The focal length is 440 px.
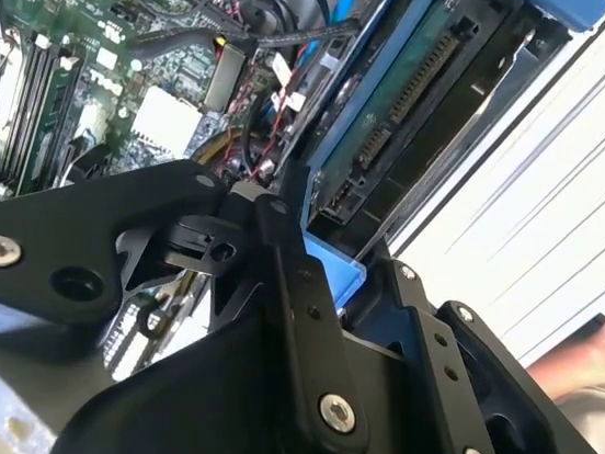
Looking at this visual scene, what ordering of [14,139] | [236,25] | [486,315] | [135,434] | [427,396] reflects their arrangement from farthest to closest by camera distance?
1. [486,315]
2. [14,139]
3. [236,25]
4. [427,396]
5. [135,434]

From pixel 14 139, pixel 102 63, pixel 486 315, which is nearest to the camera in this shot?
pixel 102 63

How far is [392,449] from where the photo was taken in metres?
0.073

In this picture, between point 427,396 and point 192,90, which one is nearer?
point 427,396

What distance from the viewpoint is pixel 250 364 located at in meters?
0.077

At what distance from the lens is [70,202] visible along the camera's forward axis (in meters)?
0.084

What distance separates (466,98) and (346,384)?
112 mm

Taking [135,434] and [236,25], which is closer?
[135,434]

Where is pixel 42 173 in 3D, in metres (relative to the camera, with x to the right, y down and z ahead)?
(-0.224, -0.046, 0.373)

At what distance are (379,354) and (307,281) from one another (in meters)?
0.022

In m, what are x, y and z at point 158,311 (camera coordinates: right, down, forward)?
(-0.132, 0.078, 0.402)

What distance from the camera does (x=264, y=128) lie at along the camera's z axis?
0.295 meters

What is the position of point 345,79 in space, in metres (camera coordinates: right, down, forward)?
(0.019, -0.066, 0.193)

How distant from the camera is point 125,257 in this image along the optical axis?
0.095 m

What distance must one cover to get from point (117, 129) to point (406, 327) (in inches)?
12.89

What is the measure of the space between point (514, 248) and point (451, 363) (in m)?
0.346

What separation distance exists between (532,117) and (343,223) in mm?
249

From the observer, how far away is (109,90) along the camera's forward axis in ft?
1.121

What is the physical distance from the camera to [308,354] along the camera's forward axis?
74 millimetres

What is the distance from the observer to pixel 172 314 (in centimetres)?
38.9

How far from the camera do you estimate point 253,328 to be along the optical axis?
0.275 ft

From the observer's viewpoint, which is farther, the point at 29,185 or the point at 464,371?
the point at 29,185

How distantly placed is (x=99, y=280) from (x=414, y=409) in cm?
6.1
